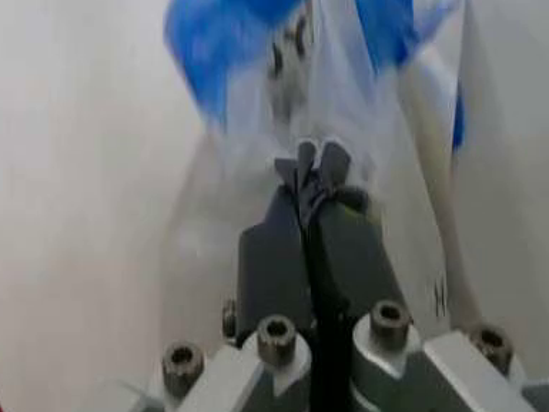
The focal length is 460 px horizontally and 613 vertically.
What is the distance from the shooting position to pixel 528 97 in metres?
0.418

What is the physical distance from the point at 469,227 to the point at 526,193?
5.5cm

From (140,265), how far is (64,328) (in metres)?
0.200

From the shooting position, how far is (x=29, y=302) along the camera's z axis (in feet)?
2.416

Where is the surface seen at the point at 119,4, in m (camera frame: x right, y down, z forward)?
(-0.178, -0.172, 0.519)

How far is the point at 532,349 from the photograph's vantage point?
0.486 meters

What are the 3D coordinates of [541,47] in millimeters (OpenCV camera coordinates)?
(227, -101, 404)

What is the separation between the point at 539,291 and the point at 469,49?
194 millimetres

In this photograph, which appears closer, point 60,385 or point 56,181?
point 56,181

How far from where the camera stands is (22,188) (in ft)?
2.164

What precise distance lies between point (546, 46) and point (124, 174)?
46.9 centimetres

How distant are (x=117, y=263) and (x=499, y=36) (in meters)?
0.505

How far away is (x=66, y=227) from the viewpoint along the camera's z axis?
2.145ft

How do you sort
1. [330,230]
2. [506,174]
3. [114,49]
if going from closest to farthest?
[330,230], [506,174], [114,49]

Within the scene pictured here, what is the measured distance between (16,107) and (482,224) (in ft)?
1.937

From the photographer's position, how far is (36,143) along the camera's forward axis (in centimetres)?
62.3

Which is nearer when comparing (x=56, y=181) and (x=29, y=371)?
(x=56, y=181)

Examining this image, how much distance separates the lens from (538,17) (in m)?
0.399

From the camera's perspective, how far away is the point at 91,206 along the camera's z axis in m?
0.625

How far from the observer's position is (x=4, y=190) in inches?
26.48

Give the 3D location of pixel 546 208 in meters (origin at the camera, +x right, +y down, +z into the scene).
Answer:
(0.252, 0.002, 0.441)

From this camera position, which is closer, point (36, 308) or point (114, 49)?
point (114, 49)

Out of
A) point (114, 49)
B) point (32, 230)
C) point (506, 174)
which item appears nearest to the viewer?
point (506, 174)
